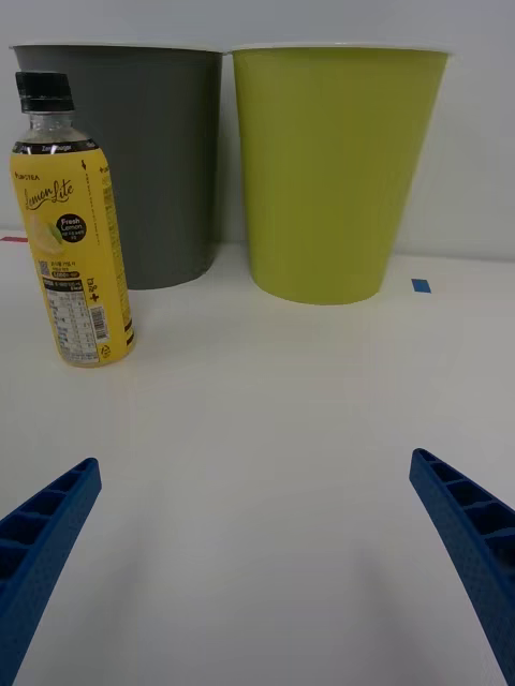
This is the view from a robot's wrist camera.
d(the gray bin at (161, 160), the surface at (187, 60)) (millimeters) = 86
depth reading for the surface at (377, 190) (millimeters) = 389
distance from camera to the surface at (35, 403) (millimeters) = 311
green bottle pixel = no green bottle visible
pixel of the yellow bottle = (72, 253)
